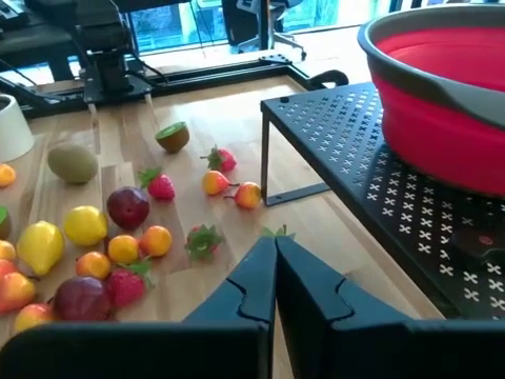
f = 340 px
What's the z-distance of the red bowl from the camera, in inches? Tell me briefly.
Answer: It's 11.5 inches away.
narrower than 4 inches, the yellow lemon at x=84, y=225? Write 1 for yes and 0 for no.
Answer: 1
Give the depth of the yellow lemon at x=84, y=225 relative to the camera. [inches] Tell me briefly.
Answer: 14.2 inches or so.
